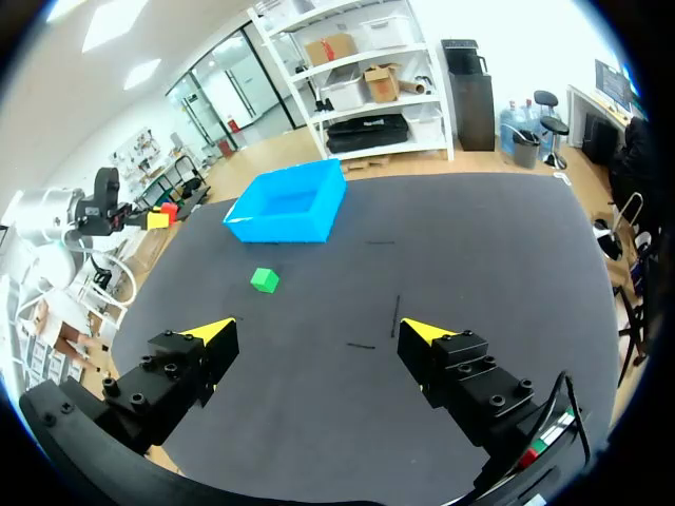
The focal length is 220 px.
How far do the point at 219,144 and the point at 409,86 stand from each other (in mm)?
3820

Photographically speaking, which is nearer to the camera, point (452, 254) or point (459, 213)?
point (452, 254)

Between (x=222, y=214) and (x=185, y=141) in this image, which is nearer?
(x=222, y=214)

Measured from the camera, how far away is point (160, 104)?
3.104 meters

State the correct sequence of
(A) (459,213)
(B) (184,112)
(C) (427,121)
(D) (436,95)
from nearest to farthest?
1. (A) (459,213)
2. (D) (436,95)
3. (C) (427,121)
4. (B) (184,112)

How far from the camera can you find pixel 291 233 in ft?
1.297

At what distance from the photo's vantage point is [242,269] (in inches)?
16.98

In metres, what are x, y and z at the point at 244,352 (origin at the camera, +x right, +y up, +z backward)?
(-0.126, -0.165, -0.300)

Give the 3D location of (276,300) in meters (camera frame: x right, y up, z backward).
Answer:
(-0.078, -0.088, -0.345)

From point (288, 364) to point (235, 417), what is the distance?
122 mm

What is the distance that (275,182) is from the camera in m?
0.515

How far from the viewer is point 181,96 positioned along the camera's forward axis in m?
3.139

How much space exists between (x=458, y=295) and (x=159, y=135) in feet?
17.737

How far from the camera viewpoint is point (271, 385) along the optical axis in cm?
25.1

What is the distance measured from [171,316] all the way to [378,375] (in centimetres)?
47.1

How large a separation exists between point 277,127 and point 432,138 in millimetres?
2942

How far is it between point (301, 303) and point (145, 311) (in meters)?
0.541

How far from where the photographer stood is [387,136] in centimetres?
165.3

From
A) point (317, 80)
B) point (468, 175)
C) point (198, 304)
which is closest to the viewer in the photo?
point (468, 175)

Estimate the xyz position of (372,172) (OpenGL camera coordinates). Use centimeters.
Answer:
(39.5, 61.9, -178.3)

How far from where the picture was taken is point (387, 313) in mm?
266

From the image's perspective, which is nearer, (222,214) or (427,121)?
(222,214)

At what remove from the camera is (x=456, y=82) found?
110.2cm
